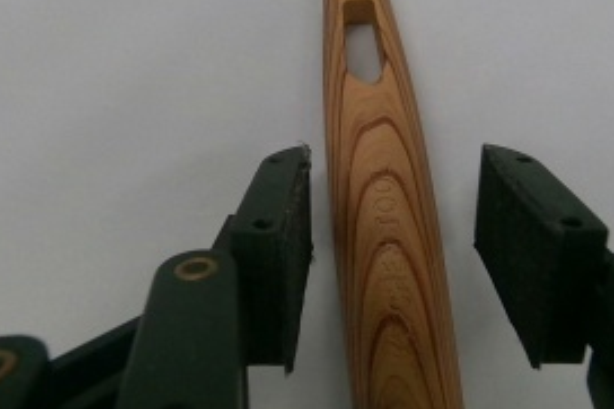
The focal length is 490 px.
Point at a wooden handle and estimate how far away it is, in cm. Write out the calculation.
Pixel: (387, 227)
Edges: (333, 214), (434, 201)
Size in the image = sqrt((434 - 333)^2 + (214 - 201)^2) = 102 px
Physical size ≈ 2.1 cm
Distance from the camera = focal length * physical size / size in the image = 490 * 2.1 / 102 = 10.1 cm
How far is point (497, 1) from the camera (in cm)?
12.9
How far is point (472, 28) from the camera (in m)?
0.13
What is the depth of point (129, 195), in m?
0.12
